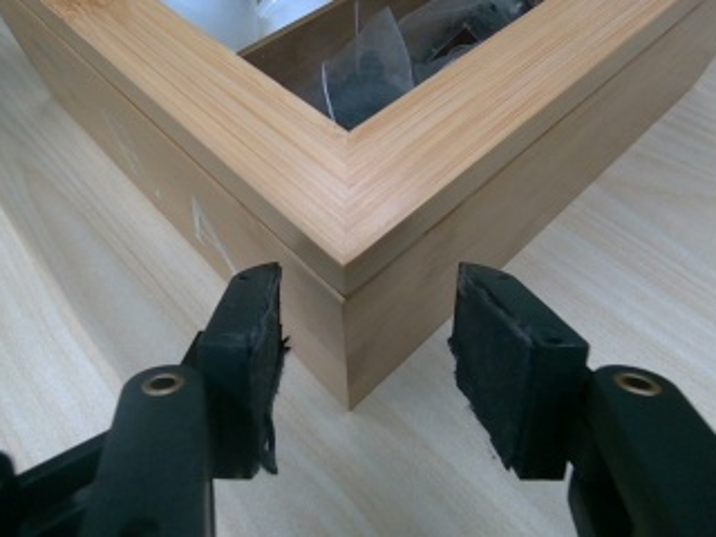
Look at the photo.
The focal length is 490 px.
(1) What distance separates the point at <470, 309> from the camera?
Solution: Roughly 9.0 cm
(2) The point at <307, 247>: more than 5 cm from the lens or not?
Solution: Yes
(3) How much distance separates the camera from the point at <359, 291>?
Solution: Roughly 8.8 cm
(4) How far back from the lens is the point at <652, 385>?
Solution: Roughly 6.9 cm
(5) The point at <703, 200> or the point at <238, 435>: which one is nearer the camera?
Solution: The point at <238, 435>
(6) At what distance from the camera does the point at <92, 222> appear?
Solution: Roughly 19.9 cm
